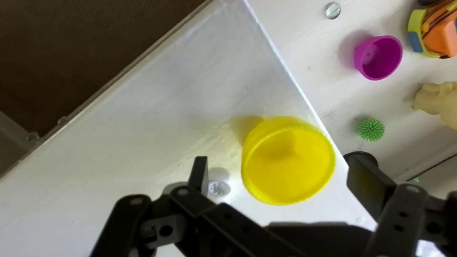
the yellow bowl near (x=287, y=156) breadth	5.4 cm.
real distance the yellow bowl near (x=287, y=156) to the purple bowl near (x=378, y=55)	31.4 cm.
